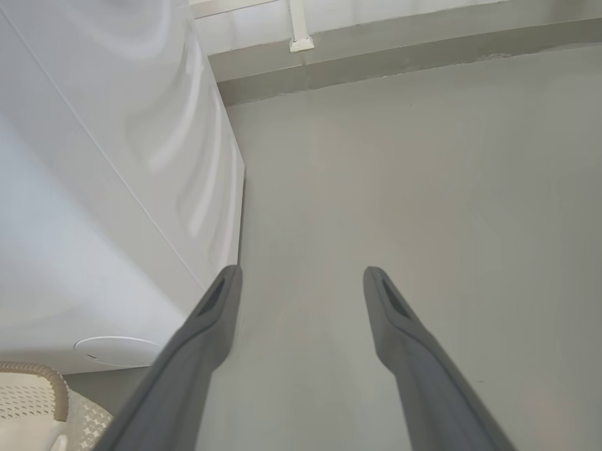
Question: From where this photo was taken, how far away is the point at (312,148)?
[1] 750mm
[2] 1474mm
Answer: [1] 750mm

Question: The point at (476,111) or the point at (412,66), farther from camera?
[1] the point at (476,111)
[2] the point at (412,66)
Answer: [2] the point at (412,66)

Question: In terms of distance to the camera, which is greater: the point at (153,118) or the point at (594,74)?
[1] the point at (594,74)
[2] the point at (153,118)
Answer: [1] the point at (594,74)

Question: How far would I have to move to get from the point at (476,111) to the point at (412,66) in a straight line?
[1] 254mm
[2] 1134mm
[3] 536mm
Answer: [1] 254mm

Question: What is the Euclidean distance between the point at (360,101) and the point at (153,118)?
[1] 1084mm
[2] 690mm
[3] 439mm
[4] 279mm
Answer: [2] 690mm

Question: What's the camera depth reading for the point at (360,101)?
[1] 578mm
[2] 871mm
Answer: [2] 871mm

